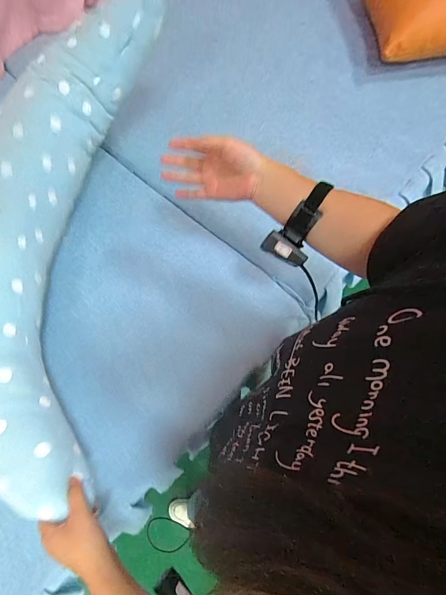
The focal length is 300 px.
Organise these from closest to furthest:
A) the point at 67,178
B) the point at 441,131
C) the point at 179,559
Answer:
the point at 67,178 < the point at 179,559 < the point at 441,131

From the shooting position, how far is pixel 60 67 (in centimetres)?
63.1

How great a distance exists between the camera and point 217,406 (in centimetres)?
55.3

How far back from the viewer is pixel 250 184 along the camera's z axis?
1.694ft

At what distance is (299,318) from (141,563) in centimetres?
77.7

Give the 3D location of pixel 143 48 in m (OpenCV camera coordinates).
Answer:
(-0.162, -0.439, 0.667)

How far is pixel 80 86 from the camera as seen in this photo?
0.64 metres

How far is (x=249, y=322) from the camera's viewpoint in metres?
0.63

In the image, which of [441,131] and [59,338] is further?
[441,131]

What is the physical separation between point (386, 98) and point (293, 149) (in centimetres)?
30.5

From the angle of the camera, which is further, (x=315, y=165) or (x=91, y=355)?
(x=315, y=165)

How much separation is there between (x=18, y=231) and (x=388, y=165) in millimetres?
825

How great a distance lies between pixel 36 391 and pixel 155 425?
21.3 cm

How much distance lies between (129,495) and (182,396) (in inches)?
7.83

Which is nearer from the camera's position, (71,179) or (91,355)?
(91,355)

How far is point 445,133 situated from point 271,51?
0.50 m

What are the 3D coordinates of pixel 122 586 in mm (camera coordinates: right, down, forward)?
(-111, 325, 264)

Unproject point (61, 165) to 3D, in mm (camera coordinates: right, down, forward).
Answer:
(-313, -237, 605)

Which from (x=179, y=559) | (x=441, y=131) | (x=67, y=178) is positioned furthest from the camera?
(x=441, y=131)

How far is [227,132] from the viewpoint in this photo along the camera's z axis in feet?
2.96

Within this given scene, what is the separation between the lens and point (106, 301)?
0.61 metres

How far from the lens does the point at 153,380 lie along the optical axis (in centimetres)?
54.5

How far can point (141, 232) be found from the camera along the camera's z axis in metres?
0.71
